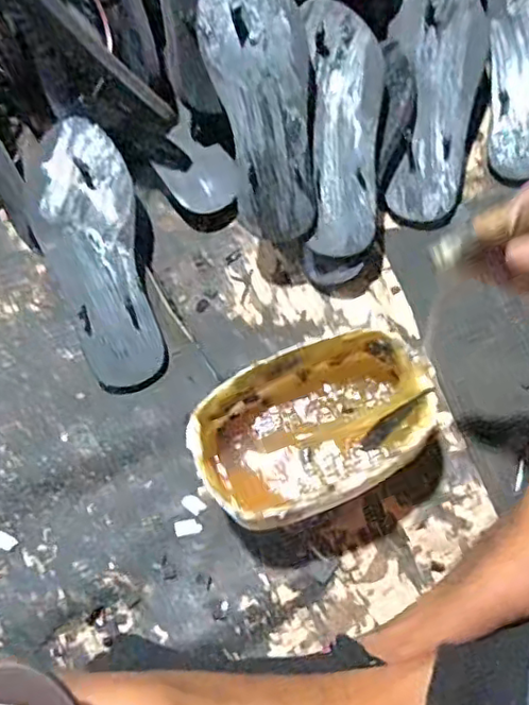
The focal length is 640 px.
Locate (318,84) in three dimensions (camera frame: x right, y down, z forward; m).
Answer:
(0.052, -0.244, 0.623)

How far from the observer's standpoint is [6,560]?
58.4 centimetres

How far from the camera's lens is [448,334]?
605mm

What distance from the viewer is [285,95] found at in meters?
0.592

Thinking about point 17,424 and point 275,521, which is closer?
point 275,521

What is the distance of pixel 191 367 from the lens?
0.633 m

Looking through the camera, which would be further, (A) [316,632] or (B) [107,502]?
(B) [107,502]

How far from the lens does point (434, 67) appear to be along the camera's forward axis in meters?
0.654

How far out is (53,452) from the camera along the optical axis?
613mm

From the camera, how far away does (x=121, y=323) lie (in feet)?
2.074

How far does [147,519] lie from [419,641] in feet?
0.868

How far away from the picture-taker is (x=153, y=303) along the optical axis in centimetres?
64.4

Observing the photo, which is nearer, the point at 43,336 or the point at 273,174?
the point at 273,174

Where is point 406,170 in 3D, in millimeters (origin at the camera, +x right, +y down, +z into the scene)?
(142, -179, 652)

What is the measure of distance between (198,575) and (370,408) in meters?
0.215

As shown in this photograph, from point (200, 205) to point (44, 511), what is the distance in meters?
0.331

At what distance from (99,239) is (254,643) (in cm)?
39.7

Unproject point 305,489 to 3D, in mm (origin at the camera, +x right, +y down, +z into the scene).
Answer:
(36, 121, 555)

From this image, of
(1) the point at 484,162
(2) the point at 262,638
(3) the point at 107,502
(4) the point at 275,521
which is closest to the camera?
(4) the point at 275,521

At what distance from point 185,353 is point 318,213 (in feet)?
0.597

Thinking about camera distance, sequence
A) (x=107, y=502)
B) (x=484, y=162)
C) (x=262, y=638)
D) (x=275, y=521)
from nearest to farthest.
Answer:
(x=275, y=521) < (x=262, y=638) < (x=107, y=502) < (x=484, y=162)

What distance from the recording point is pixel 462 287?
60.3 cm

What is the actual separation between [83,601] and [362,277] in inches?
15.64
